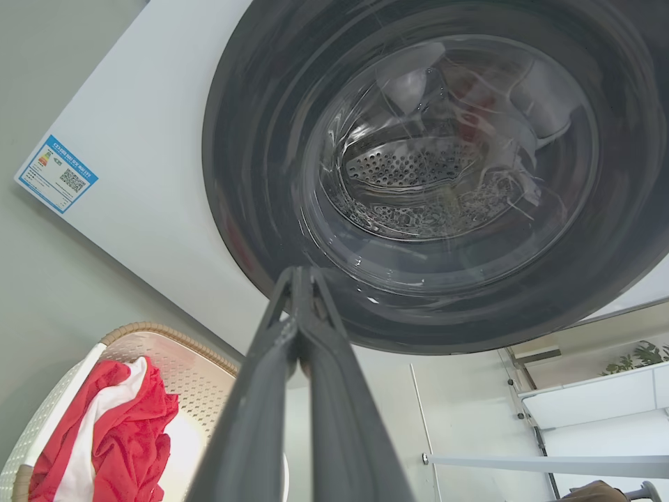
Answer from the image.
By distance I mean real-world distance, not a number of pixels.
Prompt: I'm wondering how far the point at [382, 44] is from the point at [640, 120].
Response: About 9.0 in.

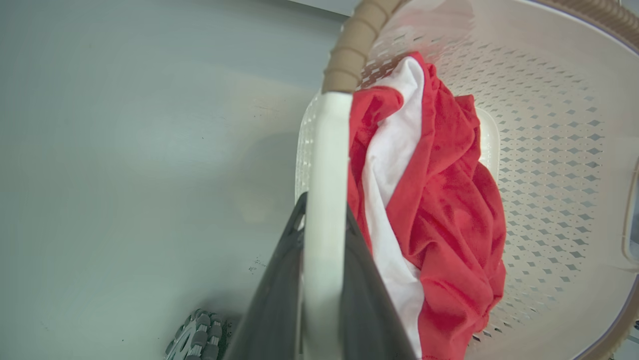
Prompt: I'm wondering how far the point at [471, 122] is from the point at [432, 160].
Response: About 1.7 in.

